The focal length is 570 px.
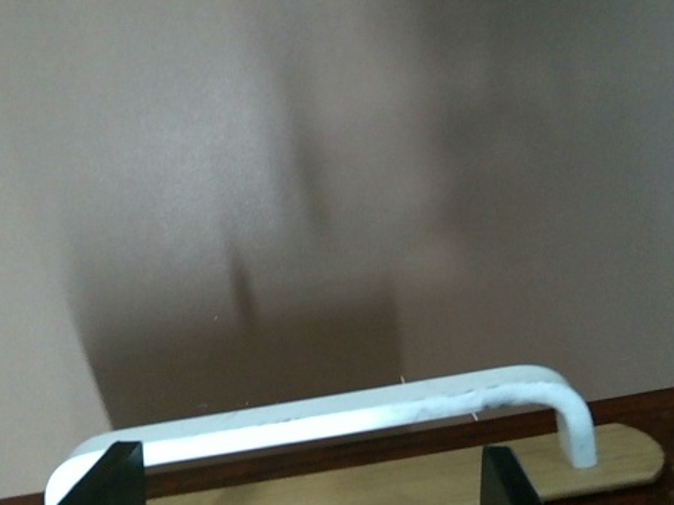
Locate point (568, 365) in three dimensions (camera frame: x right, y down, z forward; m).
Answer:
(0.132, 0.064, 0.323)

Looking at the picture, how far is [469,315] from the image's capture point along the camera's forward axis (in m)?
0.315

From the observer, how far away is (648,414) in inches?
8.66

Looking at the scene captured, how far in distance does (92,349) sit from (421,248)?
0.628 ft

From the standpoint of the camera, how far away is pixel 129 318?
1.043ft

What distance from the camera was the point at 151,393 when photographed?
1.085 ft

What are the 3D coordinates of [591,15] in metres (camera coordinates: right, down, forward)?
(0.123, -0.115, 0.271)

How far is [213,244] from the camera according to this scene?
0.306m

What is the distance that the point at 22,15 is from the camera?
0.275 metres

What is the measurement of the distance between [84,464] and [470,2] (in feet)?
0.834

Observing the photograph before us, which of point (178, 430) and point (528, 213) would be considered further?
point (528, 213)

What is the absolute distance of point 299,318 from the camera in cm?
31.7

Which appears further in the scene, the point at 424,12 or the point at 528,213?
the point at 528,213

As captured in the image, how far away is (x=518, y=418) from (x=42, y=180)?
0.256 m

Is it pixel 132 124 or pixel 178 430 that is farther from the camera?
pixel 132 124

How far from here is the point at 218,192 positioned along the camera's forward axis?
0.298 m

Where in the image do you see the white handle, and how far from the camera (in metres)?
(331, 421), 0.180 metres

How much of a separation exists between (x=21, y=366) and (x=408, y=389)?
24.6cm
